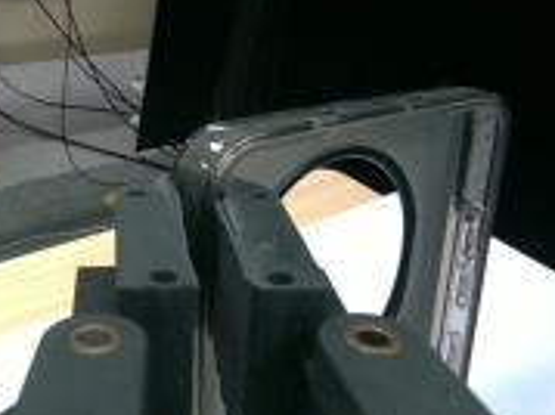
[request] What depth does the camera see the spot at <367, 54> at? A rough figure will do.
[reply] ~1384 mm
[request] How much distance separates the camera from the spot at <488, 116>? A rough figure will do.
[reply] ~181 mm
[request] Report the depth value at the spot at <404, 10>. A rough figure will do.
[reply] ~1306 mm
[request] Kindly provide the distance between the spot at <367, 54> and the spot at <497, 246>. A rough figure will do.
[reply] ~789 mm
